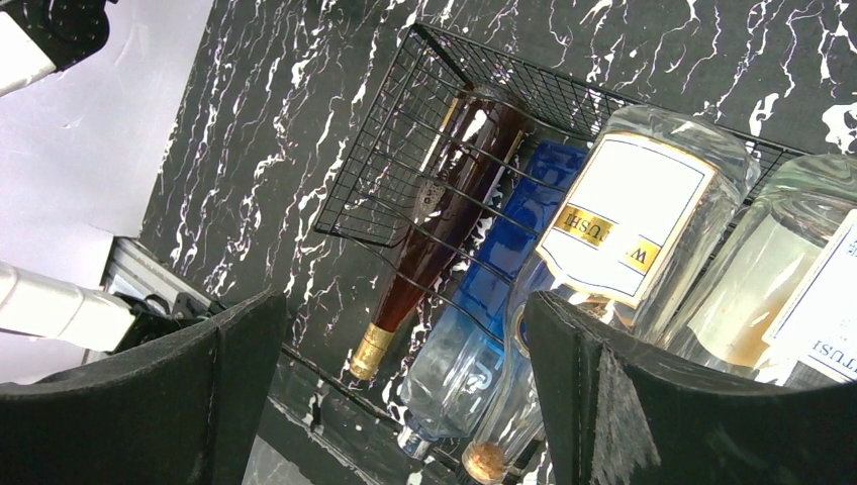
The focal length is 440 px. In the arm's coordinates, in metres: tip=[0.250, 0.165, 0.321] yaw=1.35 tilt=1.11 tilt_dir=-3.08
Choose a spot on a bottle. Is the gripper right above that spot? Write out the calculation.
Bottle: pixel (662, 187)
Where the gripper would land: (574, 310)
Offset right in the image ~ 0.081 m
Offset up in the image ~ 0.058 m
Image right, in the arm's axes = (cos(yaw), sin(yaw)) = (cos(1.35), sin(1.35)) = (0.219, 0.976)
Image up, in the arm's axes = (-sin(yaw), cos(yaw)) = (-0.976, 0.219)
Move = offset right * image right + offset up * image up = 0.081 * (0.219, 0.976) + 0.058 * (-0.976, 0.219) = (-0.039, 0.092) m
Target = tip + move = (0.250, 0.165) + (-0.039, 0.092) = (0.211, 0.257) m
Length of the move = sqrt((-0.039)**2 + 0.092**2) = 0.100 m
Lined up (within 0.02 m)? 0.100 >= 0.02, so no
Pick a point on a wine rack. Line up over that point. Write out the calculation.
Wine rack: pixel (355, 207)
Where the gripper would land: (574, 310)
Offset right in the image ~ -0.258 m
Offset up in the image ~ 0.132 m
Image right, in the arm's axes = (cos(yaw), sin(yaw)) = (cos(1.35), sin(1.35)) = (0.219, 0.976)
Image up, in the arm's axes = (-sin(yaw), cos(yaw)) = (-0.976, 0.219)
Move = offset right * image right + offset up * image up = -0.258 * (0.219, 0.976) + 0.132 * (-0.976, 0.219) = (-0.185, -0.223) m
Target = tip + move = (0.250, 0.165) + (-0.185, -0.223) = (0.065, -0.058) m
Length of the move = sqrt((-0.185)**2 + (-0.223)**2) = 0.290 m
Lined up already (within 0.02 m)? 0.290 >= 0.02, so no
